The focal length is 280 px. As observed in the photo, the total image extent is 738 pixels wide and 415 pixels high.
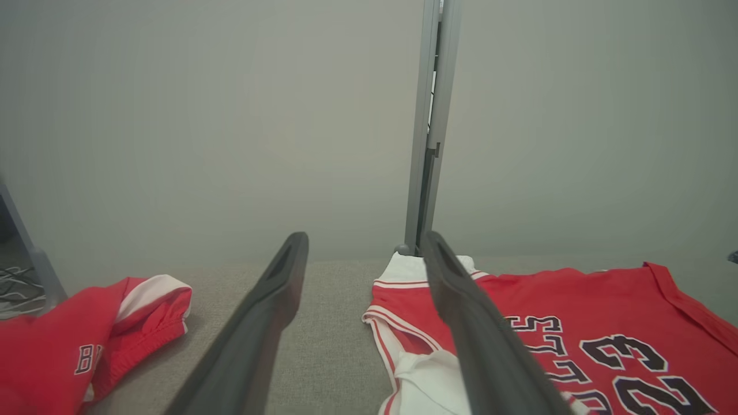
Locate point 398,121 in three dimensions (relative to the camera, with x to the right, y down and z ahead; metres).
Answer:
(0.064, -0.218, 0.622)

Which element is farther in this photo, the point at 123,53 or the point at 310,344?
the point at 123,53

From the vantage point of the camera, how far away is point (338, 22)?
54.0 centimetres

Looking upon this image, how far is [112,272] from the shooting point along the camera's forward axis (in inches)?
29.14

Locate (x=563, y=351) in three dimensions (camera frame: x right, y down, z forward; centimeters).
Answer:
(18.9, 12.8, 27.0)

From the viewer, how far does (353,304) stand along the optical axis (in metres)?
0.34

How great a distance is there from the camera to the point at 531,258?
471 millimetres

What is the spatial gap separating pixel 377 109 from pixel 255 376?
0.61 m

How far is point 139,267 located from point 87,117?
384mm

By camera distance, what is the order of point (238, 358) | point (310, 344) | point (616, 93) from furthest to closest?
point (616, 93) → point (310, 344) → point (238, 358)

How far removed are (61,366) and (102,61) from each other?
2.081 feet

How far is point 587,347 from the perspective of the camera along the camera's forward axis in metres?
0.27

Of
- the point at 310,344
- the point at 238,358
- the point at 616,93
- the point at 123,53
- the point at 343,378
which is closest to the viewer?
the point at 238,358

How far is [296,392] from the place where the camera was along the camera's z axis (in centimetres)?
23.3

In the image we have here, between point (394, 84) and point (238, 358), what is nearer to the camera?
point (238, 358)

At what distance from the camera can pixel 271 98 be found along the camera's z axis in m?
0.59

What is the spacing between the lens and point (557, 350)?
272 mm

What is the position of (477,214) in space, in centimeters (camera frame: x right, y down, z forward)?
(27.9, -1.6, 73.5)

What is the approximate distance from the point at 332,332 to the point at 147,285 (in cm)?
19.8

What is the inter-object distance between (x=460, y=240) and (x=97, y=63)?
0.91 m

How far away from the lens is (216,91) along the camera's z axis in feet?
1.90

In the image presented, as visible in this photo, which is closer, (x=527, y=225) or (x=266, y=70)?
(x=266, y=70)

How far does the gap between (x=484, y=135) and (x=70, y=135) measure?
930 mm
